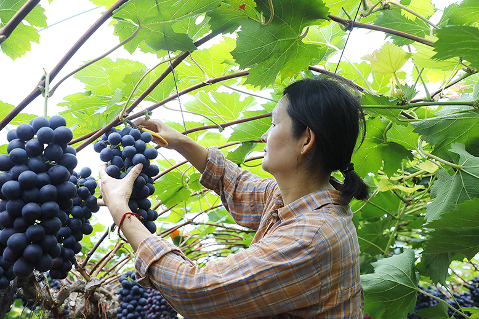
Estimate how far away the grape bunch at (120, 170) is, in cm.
106.7
